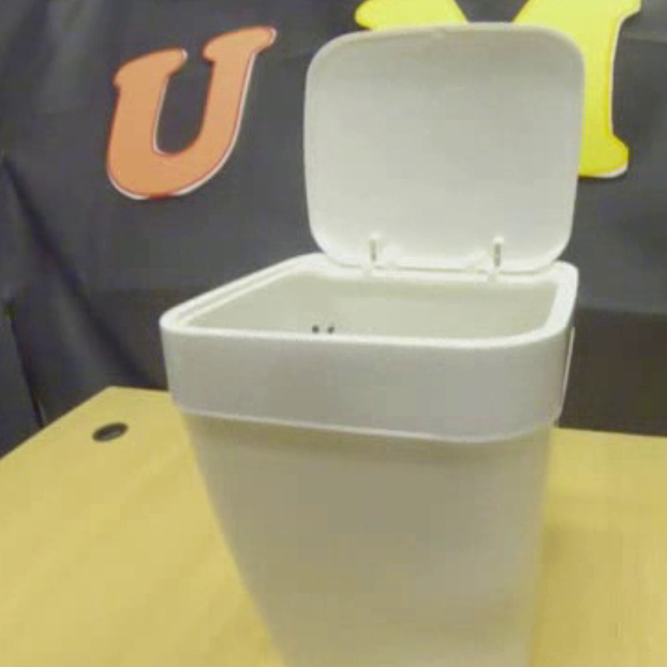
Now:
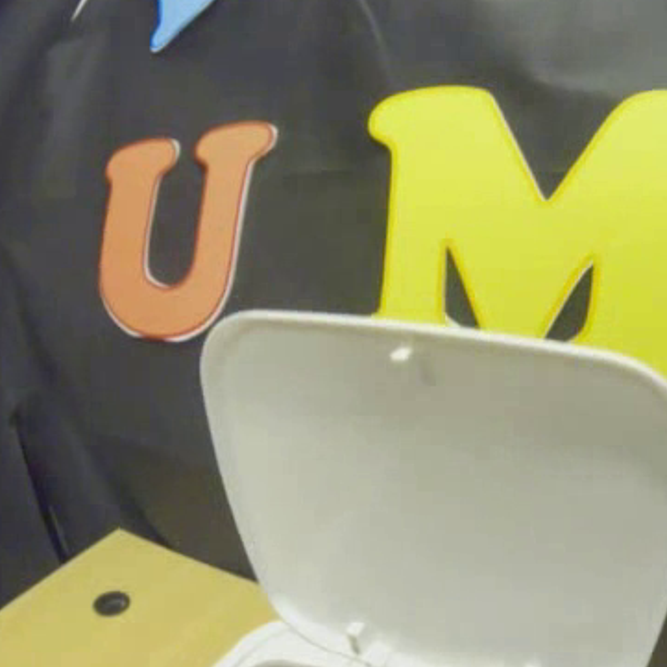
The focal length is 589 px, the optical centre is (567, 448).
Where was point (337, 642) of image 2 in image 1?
[359, 256]
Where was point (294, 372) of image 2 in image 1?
[370, 63]
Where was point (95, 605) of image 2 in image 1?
[93, 435]
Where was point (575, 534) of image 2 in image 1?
[523, 124]
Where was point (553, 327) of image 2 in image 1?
hidden
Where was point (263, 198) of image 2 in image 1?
[264, 77]
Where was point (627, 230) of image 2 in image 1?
hidden
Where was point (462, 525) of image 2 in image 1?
[459, 131]
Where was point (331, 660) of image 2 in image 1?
[353, 271]
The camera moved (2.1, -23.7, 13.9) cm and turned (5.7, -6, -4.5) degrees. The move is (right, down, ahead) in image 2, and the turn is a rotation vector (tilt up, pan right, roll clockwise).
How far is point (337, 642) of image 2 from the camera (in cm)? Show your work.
Same point in image 1: (359, 256)
Lens distortion: too large to triangulate
Depth ≈ 26.7 cm
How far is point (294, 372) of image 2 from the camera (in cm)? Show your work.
Same point in image 1: (370, 63)
Lens distortion: too large to triangulate
Depth ≈ 19.3 cm
